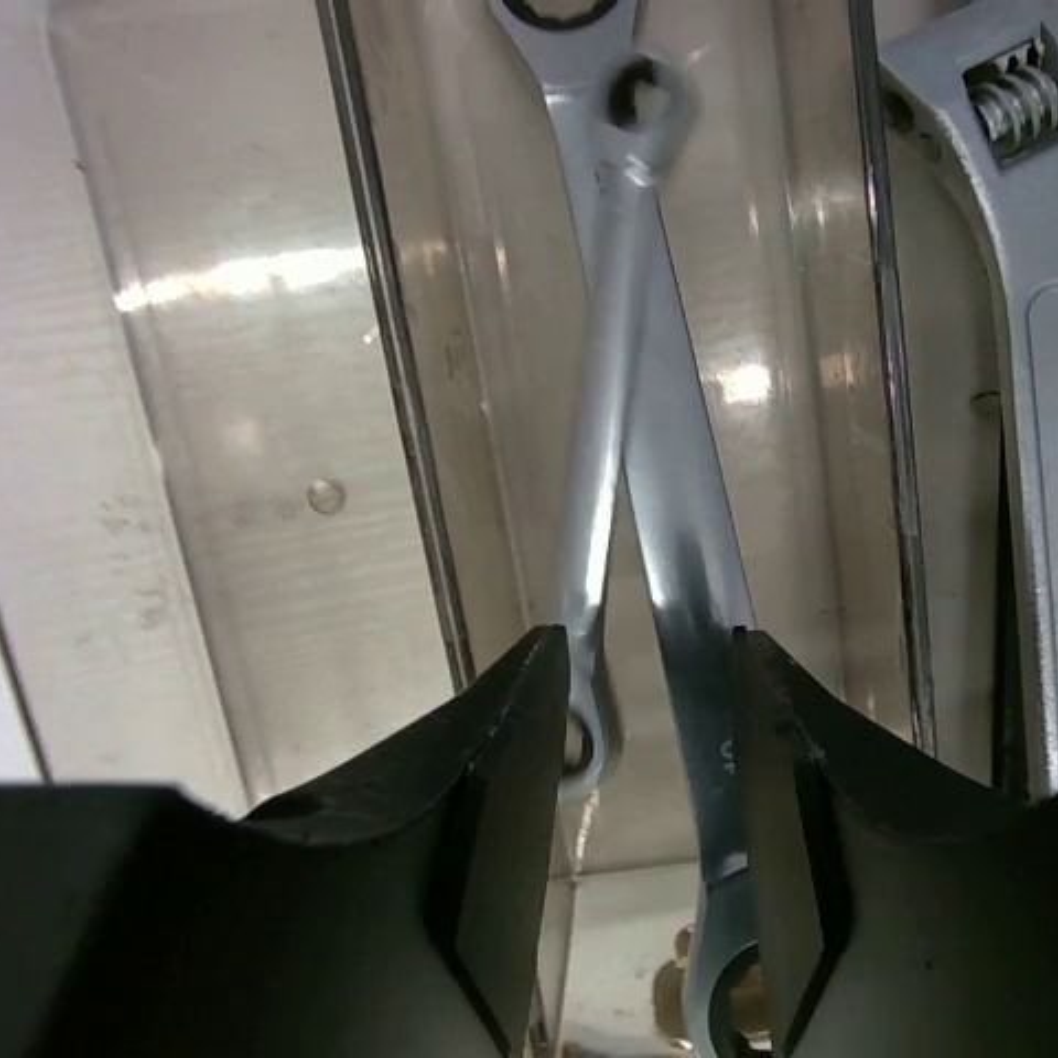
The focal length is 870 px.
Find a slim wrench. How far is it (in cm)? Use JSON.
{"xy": [640, 148], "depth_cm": 16.1}
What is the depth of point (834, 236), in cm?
19.4
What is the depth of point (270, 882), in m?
0.045
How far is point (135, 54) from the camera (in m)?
0.183
